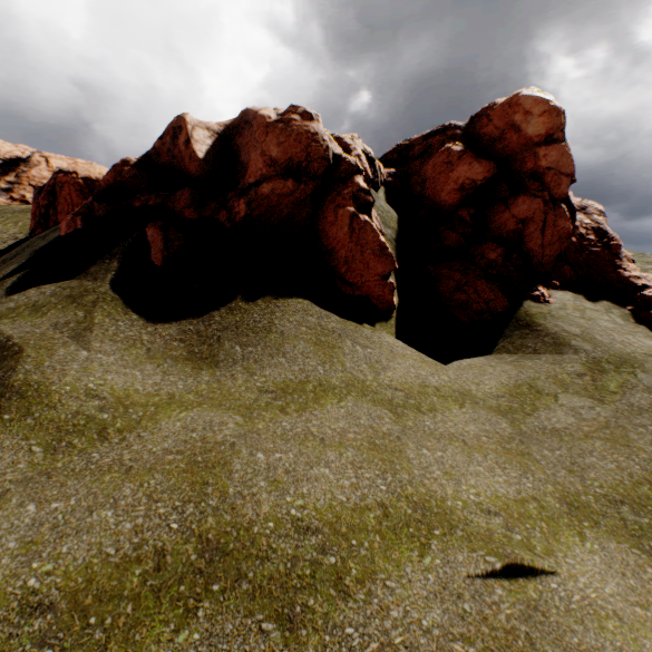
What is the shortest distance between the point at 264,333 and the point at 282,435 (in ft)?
10.3

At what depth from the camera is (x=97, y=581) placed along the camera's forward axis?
13.3 feet

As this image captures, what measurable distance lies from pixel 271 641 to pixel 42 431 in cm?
474

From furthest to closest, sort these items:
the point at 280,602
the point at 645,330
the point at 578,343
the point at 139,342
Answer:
the point at 645,330
the point at 578,343
the point at 139,342
the point at 280,602

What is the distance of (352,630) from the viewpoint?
386cm

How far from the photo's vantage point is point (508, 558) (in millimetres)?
4795

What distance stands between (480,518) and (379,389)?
328 centimetres

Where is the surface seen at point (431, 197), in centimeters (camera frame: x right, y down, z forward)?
(483, -583, 1625)

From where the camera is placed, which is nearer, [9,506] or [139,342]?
[9,506]

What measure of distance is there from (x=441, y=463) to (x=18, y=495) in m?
6.48

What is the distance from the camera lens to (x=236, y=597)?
13.3 ft

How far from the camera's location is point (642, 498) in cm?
684

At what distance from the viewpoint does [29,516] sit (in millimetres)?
4614

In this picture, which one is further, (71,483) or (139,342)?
(139,342)

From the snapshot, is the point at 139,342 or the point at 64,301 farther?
the point at 64,301

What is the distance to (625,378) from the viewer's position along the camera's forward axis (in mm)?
10042

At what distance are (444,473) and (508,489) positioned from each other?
1263mm

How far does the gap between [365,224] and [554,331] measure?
7.46 m

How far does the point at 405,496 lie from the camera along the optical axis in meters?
5.50

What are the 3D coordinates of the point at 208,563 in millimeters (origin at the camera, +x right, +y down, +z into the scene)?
(-1419, 2886, 4316)

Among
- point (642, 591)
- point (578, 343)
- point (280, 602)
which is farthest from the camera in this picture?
point (578, 343)

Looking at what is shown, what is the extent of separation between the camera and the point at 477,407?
28.1 feet

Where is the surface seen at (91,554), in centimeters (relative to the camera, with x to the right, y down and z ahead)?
(-281, 275, 429)
